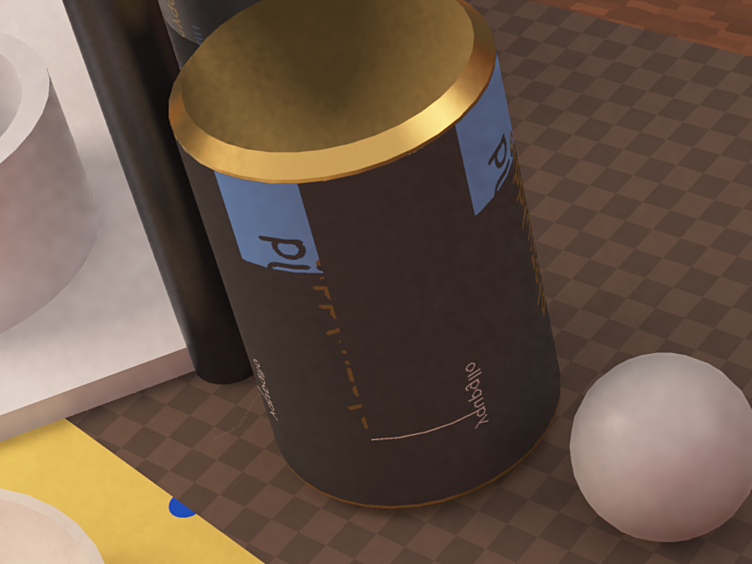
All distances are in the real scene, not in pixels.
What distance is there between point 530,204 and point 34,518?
0.173 m

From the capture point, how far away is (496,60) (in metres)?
0.441

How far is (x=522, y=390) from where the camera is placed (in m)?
0.478

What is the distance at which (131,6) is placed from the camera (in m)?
0.462

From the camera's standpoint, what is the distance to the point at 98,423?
536mm

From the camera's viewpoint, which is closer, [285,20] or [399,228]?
[399,228]

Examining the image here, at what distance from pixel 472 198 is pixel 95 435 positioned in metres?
0.146

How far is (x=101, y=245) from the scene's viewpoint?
579mm

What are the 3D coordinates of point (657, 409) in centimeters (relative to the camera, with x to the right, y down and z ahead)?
(6.1, 2.8, 44.0)

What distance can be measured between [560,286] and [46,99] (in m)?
0.149

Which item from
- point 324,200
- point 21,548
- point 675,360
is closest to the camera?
point 324,200

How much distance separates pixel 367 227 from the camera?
428 mm

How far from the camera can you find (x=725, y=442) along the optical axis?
0.440 m

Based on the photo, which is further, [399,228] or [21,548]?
[21,548]

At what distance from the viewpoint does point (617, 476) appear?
0.442 meters

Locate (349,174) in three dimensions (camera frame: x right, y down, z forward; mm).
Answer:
(-6, -22, 419)

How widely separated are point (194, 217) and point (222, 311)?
3.1 centimetres

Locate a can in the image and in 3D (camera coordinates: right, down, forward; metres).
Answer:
[373, 241], at (-0.001, -0.009, 0.431)
